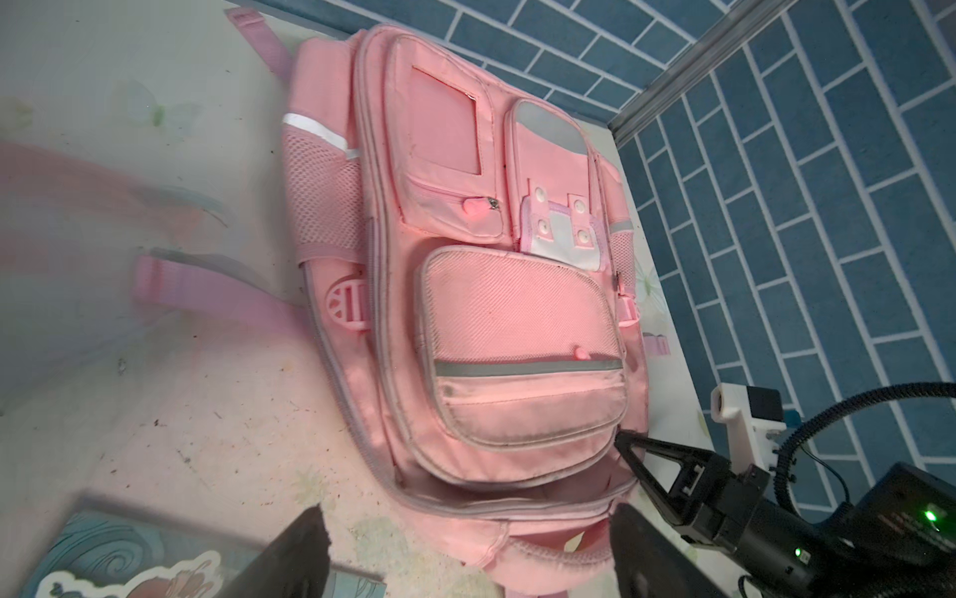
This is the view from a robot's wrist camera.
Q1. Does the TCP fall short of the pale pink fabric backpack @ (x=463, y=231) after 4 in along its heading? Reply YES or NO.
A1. YES.

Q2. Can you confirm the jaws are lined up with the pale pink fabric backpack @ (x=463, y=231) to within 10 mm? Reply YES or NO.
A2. NO.

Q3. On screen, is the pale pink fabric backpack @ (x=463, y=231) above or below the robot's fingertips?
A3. Above.

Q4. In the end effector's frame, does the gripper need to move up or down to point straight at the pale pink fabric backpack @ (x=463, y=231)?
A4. Up.

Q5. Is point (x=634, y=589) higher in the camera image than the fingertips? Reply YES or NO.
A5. NO.

